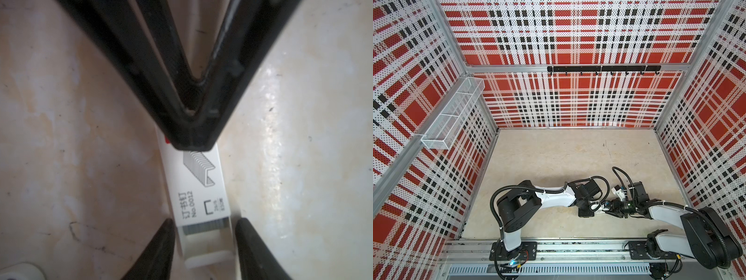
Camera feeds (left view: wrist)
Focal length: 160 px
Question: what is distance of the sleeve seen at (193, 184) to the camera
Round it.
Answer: 8 cm

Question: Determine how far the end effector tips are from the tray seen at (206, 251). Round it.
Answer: 1 cm

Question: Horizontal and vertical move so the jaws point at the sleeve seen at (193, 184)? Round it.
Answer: 1 cm to the left / 3 cm up

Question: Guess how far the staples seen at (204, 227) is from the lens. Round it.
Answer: 9 cm

